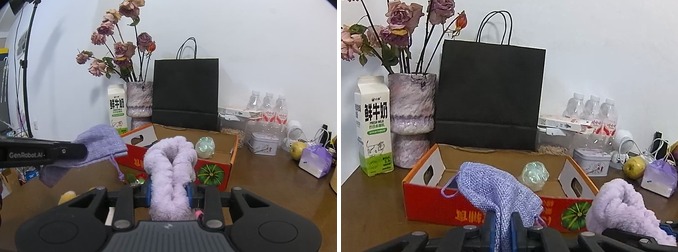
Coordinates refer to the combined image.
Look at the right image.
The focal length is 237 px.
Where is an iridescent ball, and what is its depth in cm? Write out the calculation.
Position in the image: (535, 173)
Opposite edges: (522, 168), (546, 182)
Size in pixels = √((546 − 522)² + (182 − 168)²) = 28 px
Physical size ≈ 5.9 cm
Depth = focal length × physical size ÷ size in pixels = 237 × 5.9 ÷ 28 = 49.9 cm
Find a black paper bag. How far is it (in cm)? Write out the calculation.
Position in the image: (490, 97)
Opposite edges: (482, 148), (494, 43)
Size in pixels = √((494 − 482)² + (148 − 43)²) = 106 px
Physical size ≈ 26.3 cm
Depth = focal length × physical size ÷ size in pixels = 237 × 26.3 ÷ 106 = 58.8 cm
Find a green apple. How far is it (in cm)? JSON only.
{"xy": [633, 167], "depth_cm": 63.5}
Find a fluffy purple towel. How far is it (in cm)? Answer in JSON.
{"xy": [620, 212], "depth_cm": 18.2}
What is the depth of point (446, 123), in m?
0.563
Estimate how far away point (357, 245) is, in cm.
29.0
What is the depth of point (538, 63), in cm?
54.1
